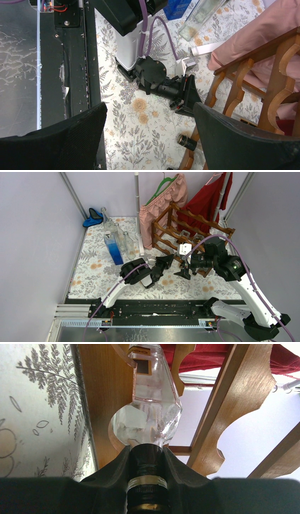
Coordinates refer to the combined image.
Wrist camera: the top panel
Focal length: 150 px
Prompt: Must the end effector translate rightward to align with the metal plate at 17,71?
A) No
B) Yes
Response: A)

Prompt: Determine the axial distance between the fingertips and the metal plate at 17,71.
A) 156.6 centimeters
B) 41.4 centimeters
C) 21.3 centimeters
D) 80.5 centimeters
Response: C)

